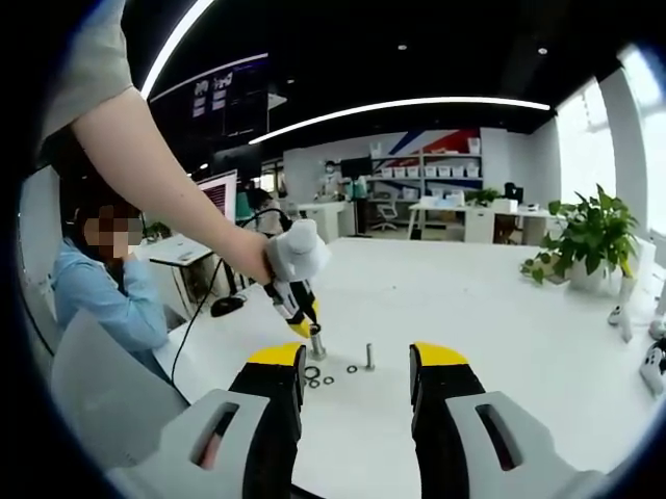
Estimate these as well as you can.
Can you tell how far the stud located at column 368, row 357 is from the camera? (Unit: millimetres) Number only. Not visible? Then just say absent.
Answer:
349
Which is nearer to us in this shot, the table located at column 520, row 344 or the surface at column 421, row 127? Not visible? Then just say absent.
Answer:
table located at column 520, row 344
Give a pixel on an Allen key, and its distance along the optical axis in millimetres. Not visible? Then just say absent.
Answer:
absent
